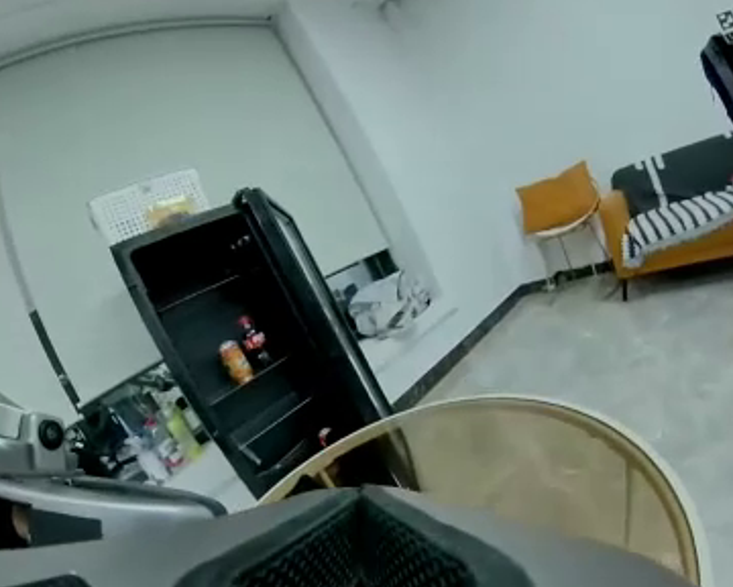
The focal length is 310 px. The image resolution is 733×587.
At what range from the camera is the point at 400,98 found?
79.62 inches

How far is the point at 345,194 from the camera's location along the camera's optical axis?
1.803 m

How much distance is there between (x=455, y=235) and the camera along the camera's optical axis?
6.490 feet

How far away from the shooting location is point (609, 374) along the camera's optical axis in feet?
3.188

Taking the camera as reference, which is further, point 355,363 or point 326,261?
point 326,261

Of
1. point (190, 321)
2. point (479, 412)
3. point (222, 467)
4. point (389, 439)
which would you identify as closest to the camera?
point (479, 412)

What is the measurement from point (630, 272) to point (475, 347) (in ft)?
3.177

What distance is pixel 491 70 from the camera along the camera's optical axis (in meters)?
1.963

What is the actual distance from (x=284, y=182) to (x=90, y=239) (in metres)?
0.959

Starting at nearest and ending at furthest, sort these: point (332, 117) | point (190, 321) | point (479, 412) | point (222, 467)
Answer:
point (479, 412) → point (190, 321) → point (222, 467) → point (332, 117)

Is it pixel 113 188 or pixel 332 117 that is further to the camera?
pixel 332 117

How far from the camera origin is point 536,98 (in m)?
1.845

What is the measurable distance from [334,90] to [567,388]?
78.58 inches

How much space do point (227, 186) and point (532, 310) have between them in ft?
6.557

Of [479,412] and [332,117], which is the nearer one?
[479,412]

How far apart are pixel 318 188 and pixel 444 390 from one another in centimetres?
129.2

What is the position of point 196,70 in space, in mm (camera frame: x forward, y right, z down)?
(1427, -941, -1281)

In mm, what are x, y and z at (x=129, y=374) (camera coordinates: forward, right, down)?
(973, -908, 287)

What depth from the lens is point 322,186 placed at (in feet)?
5.653

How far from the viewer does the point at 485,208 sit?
91.13 inches

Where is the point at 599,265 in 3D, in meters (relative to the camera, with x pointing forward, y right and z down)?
(1.943, 1.694, -0.237)

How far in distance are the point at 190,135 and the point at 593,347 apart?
84.92 inches

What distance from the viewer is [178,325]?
28.58 inches
